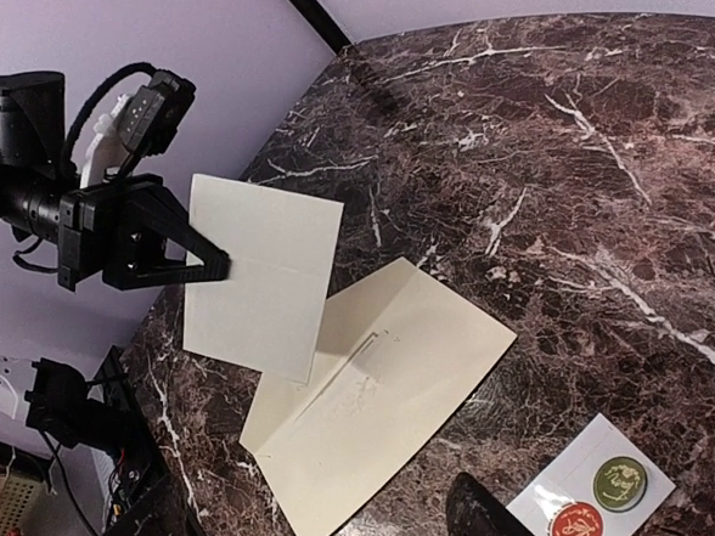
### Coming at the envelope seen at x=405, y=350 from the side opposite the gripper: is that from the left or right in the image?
Right.

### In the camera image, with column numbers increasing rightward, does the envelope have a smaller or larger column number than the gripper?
Larger.

